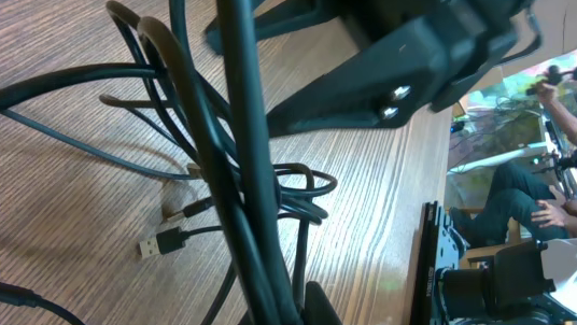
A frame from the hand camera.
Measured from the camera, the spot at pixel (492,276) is 0.411 m away.
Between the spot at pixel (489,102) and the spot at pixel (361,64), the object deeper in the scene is the spot at pixel (489,102).
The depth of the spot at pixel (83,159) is 0.224 m.
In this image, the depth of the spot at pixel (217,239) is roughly 0.275 m.
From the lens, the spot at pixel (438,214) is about 0.540 m away.
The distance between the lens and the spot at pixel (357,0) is 0.173 m.
